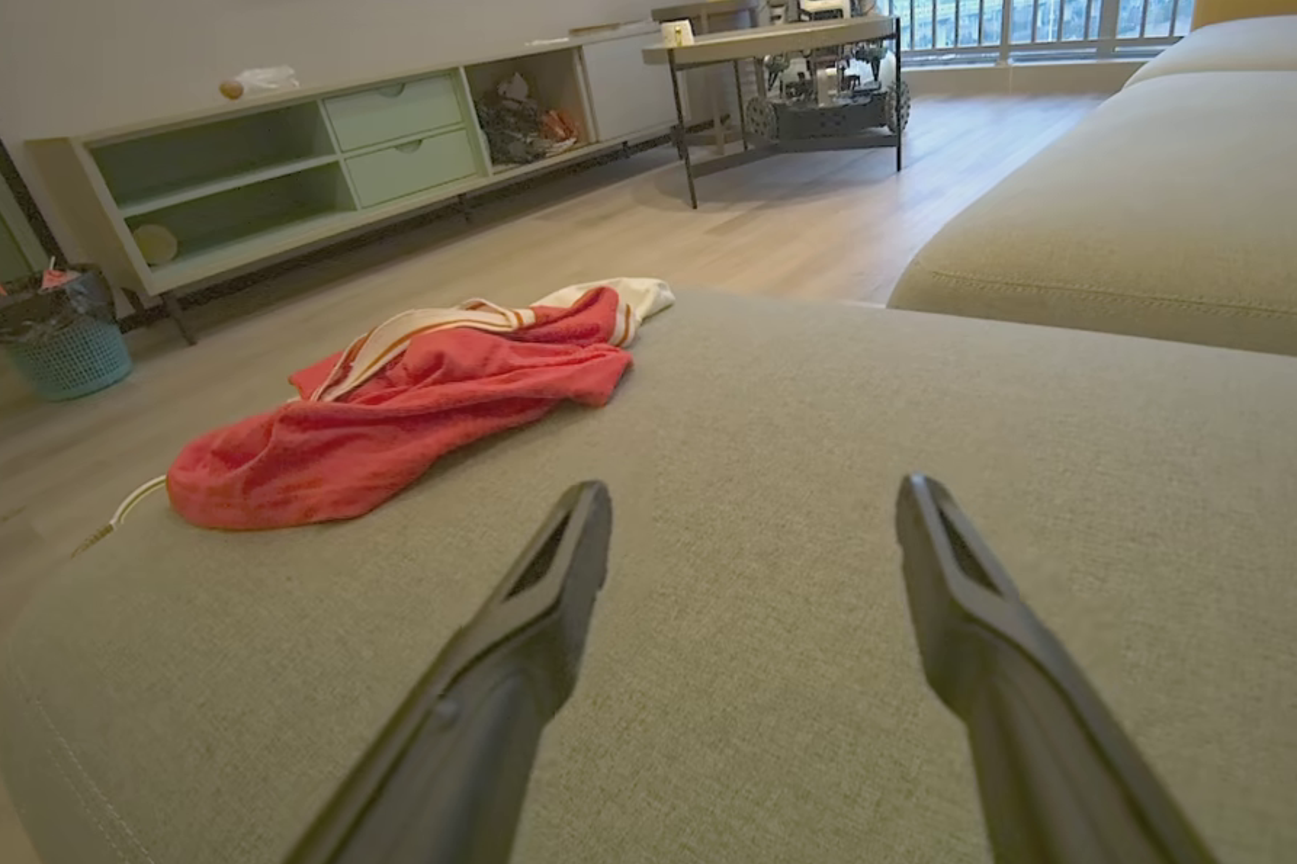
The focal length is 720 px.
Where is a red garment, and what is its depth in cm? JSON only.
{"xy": [311, 462], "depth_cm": 35.9}
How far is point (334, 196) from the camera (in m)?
2.06
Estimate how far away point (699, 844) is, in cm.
19.7
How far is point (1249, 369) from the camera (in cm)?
36.2
